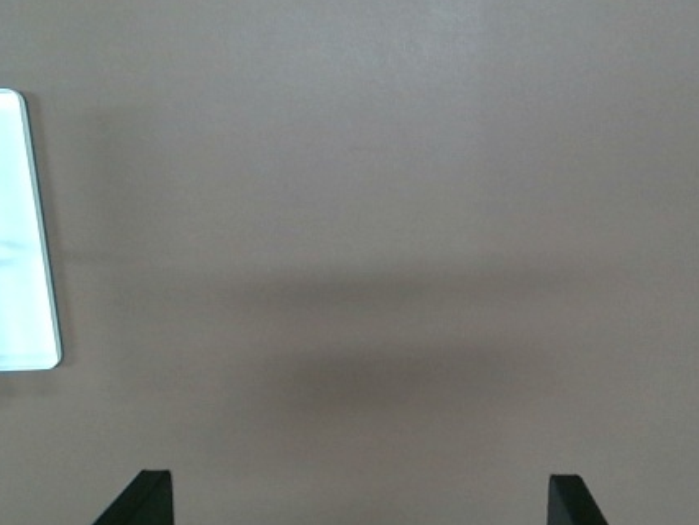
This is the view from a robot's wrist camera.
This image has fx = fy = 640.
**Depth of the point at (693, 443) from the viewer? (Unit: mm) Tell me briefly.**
From the viewpoint of this photo, the point at (693, 443) is 567 mm away.

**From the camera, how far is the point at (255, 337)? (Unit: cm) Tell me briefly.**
The point at (255, 337) has a depth from the camera of 57.5 cm.

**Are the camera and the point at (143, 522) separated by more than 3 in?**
yep

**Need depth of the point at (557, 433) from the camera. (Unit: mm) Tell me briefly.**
From the lens, the point at (557, 433) is about 574 mm away.

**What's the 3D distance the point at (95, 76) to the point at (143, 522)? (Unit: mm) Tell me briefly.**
The estimated distance from the point at (143, 522) to the point at (95, 76) is 479 mm.

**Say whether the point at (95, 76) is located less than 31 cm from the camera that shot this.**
nope

